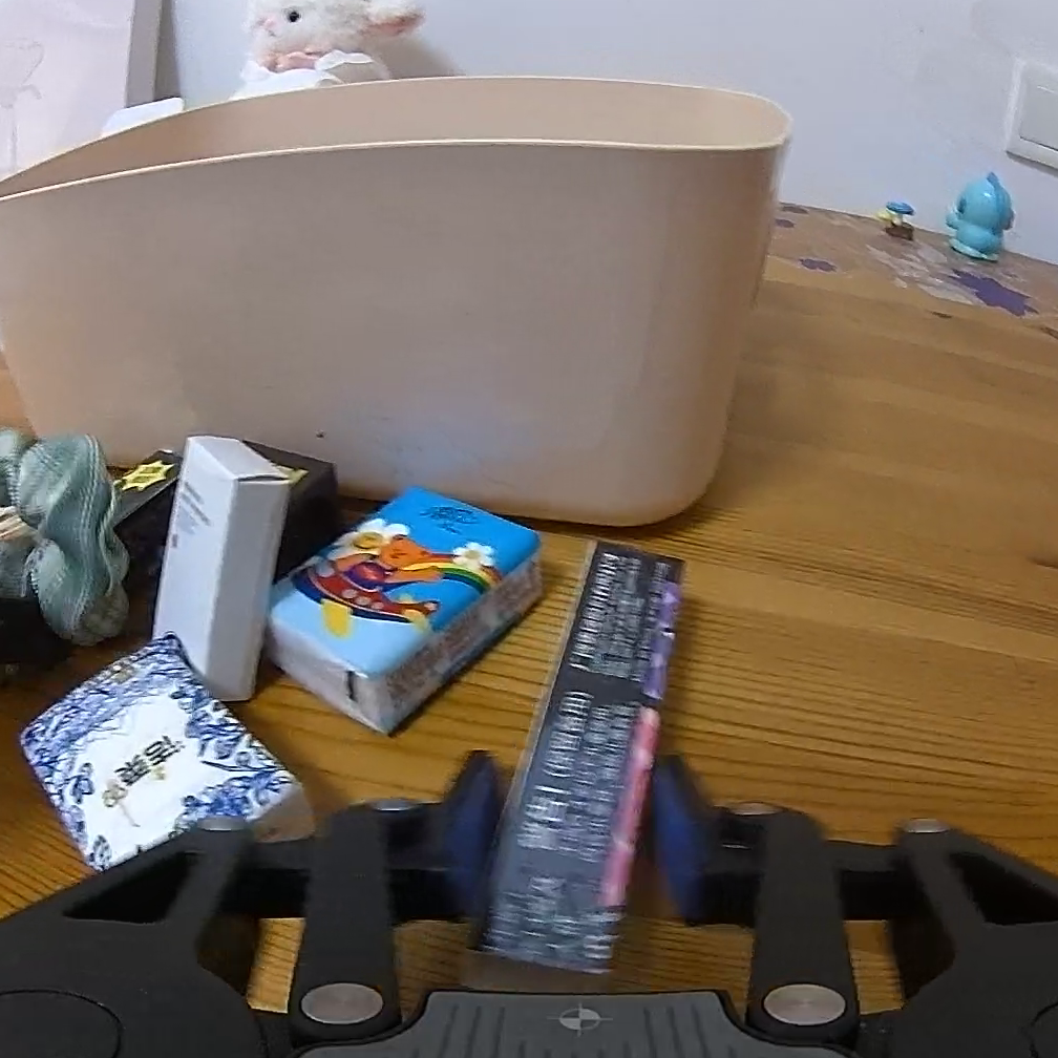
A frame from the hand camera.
Query: Sorting by position in the frame with the highest in the image listed first, which of the blue tissue pack located at x=406, y=605 or the patterned pack located at x=159, y=766 comes first?
Result: the blue tissue pack
Query: Reading the picture like a line of English text, which of the blue tissue pack located at x=406, y=605 or the patterned pack located at x=159, y=766 would you reach first?
Result: the patterned pack
Query: Which side of the blue tissue pack located at x=406, y=605, right or left, should a spoon go if it must sit between the blue tissue pack located at x=406, y=605 and the patterned pack located at x=159, y=766 in the picture?
Result: left
Query: Turn the image upside down: which of the blue tissue pack located at x=406, y=605 or the patterned pack located at x=159, y=766 would now appear higher?
Result: the patterned pack
